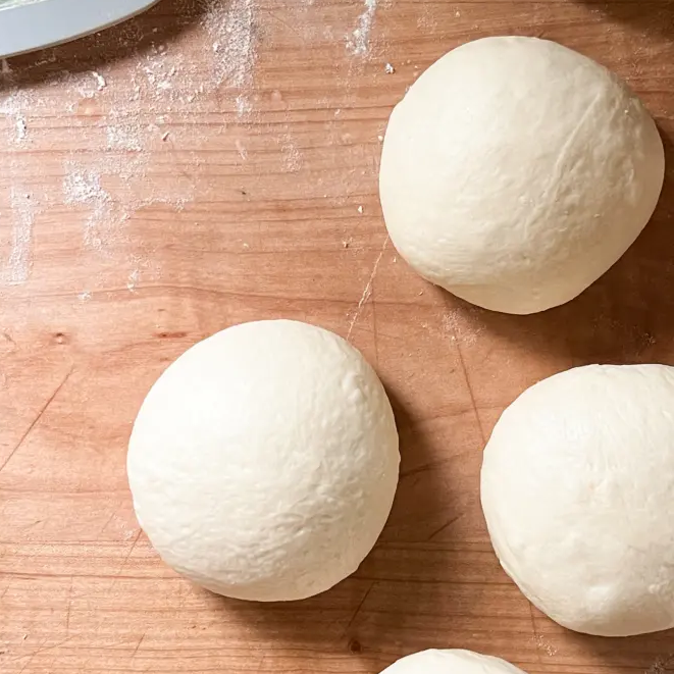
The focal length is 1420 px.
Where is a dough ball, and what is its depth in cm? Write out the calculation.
Position in the image: (518, 172)
Endpoints: (384, 216), (655, 126)
Size in the image = √((655 − 384)² + (216 − 126)²) = 286 px
Physical size ≈ 9.2 cm
Distance from the camera = focal length × physical size ÷ size in the image = 1420 × 9.2 ÷ 286 = 45.7 cm
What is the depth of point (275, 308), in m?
0.493
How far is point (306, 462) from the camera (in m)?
0.453
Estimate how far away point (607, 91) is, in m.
0.456
